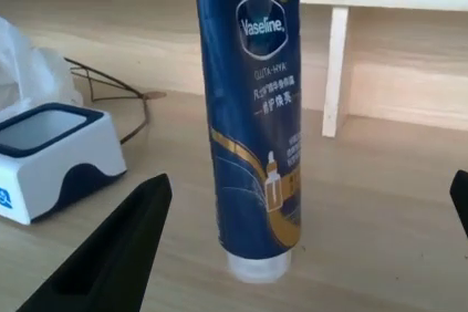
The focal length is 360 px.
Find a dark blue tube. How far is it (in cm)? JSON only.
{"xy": [256, 132], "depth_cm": 18.7}
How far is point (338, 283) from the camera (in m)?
0.262
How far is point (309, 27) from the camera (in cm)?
49.8
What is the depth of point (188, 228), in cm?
31.1
